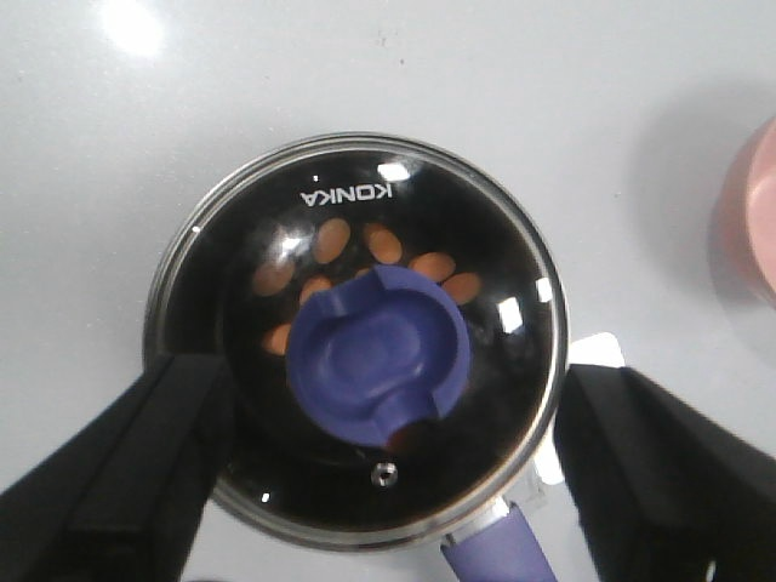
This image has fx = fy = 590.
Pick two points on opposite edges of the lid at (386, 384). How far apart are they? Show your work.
Physical size ≈ 16.9 cm
Edges: (270, 154), (456, 523)
Apparent size = √((456 − 270)² + (523 − 154)²) = 413 px
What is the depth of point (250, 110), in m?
0.33
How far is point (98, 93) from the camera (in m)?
0.32
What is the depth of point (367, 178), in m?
0.24
